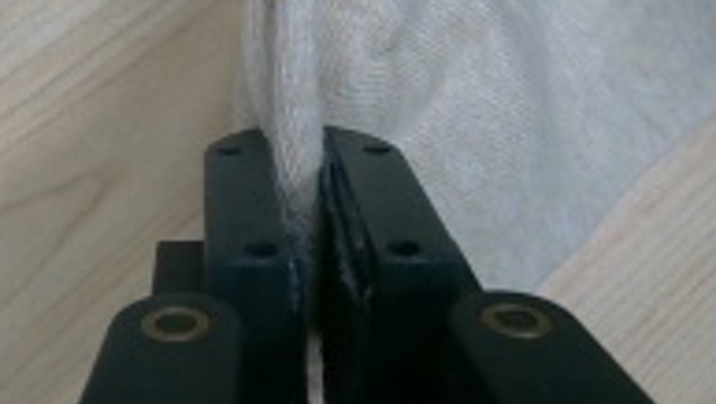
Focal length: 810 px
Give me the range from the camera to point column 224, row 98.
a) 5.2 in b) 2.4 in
a
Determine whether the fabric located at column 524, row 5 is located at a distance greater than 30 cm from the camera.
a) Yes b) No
b
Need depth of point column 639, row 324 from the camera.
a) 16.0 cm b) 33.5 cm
a
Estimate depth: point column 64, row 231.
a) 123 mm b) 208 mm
a
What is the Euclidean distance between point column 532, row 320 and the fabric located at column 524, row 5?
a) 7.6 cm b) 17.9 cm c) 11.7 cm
a
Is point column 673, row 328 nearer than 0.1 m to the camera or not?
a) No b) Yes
a
